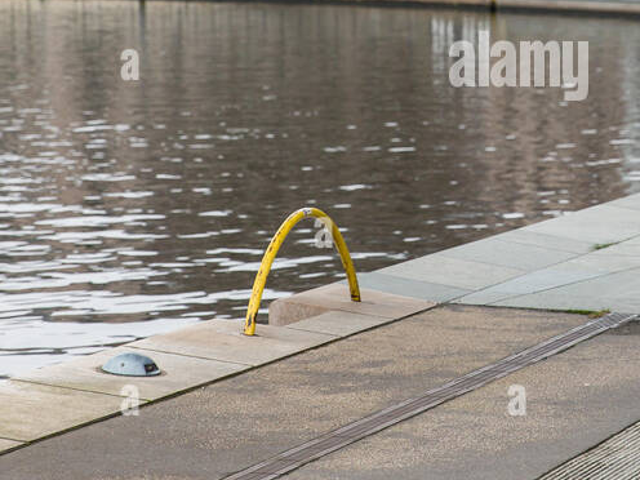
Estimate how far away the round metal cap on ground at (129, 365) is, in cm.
1003.9
